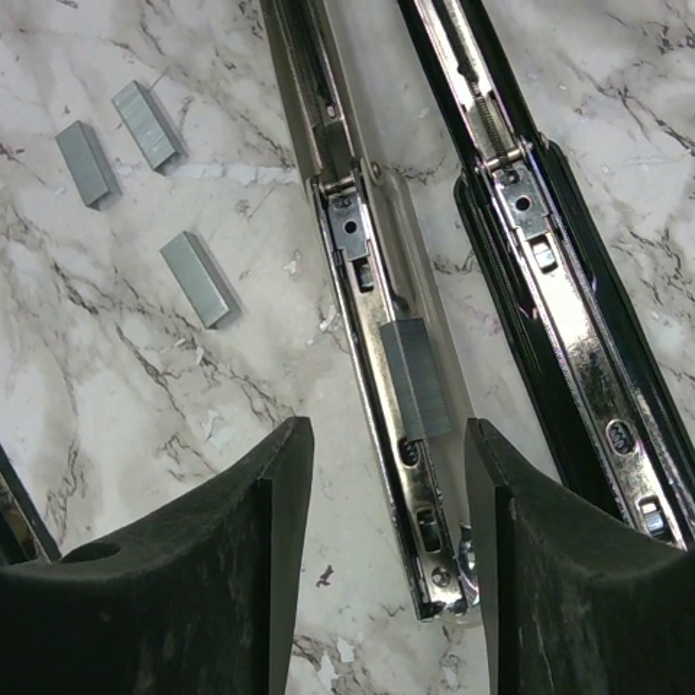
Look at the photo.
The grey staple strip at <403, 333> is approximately 0.6 in in width.
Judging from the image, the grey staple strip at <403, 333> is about 1.4 in long.
